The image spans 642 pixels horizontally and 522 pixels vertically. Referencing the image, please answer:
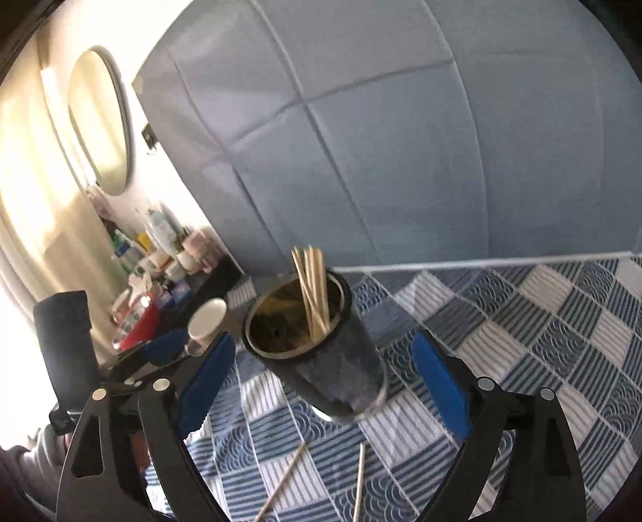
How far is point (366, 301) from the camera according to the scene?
404 millimetres

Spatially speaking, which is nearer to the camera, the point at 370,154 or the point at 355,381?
the point at 355,381

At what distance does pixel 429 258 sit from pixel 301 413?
0.314 meters

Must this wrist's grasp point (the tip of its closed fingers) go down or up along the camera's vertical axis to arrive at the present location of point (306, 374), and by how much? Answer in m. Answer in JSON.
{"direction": "down", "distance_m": 0.051}

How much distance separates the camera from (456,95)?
7.97 inches

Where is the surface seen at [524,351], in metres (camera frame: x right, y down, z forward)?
(0.255, 0.106, 0.215)

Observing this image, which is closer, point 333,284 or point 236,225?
point 333,284

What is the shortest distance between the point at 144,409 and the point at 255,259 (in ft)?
1.813

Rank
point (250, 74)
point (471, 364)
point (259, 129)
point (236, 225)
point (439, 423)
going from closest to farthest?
point (439, 423) → point (471, 364) → point (250, 74) → point (259, 129) → point (236, 225)

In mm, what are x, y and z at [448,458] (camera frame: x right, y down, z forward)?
(135, 201, 173)

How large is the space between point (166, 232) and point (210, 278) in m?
0.223

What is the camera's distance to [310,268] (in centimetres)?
23.7

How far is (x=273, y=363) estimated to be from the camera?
184 millimetres

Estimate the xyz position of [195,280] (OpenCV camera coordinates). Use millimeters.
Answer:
(-333, 37, 599)

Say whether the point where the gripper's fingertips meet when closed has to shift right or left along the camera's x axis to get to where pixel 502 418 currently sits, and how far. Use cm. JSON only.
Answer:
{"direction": "right", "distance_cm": 5.5}

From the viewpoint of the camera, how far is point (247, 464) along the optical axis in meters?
0.247

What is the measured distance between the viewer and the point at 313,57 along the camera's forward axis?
0.233m

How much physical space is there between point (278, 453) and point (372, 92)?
472 millimetres

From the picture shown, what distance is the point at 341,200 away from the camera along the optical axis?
14.96 inches

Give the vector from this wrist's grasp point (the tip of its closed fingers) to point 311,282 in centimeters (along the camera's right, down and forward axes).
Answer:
(-1.0, -2.2, 11.0)

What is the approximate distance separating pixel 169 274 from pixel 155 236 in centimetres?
13.9

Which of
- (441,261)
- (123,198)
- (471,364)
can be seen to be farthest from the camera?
(123,198)

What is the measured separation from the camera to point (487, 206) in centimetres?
28.0

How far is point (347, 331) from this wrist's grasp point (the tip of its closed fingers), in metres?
0.065

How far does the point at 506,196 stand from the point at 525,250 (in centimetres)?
10.8

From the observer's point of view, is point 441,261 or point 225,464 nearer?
point 225,464

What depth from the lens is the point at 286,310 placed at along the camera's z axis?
26.0cm
